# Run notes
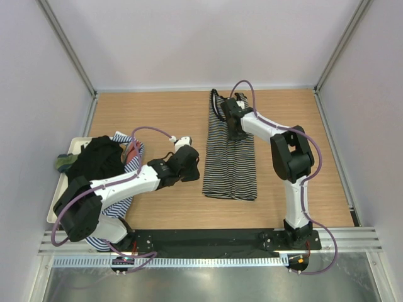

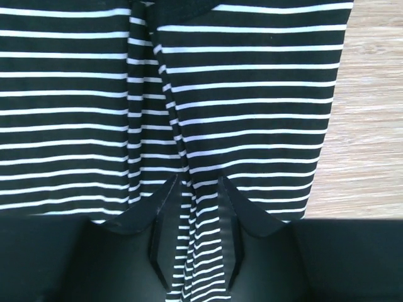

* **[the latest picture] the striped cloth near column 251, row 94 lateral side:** right
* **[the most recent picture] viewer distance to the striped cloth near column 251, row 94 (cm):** 14.2
